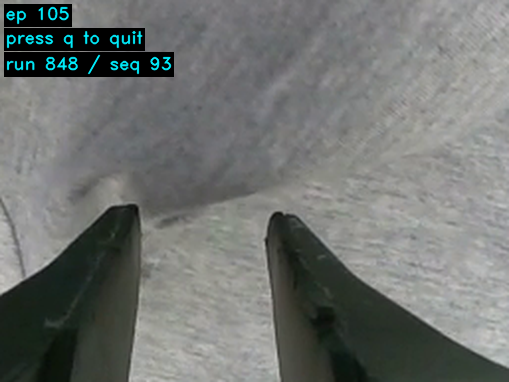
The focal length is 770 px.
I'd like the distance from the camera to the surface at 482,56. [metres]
0.147 m
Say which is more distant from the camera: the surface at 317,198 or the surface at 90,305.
the surface at 317,198
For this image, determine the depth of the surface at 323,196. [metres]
0.180 m
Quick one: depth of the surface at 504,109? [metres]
0.161 m
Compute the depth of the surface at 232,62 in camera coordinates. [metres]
0.160 m
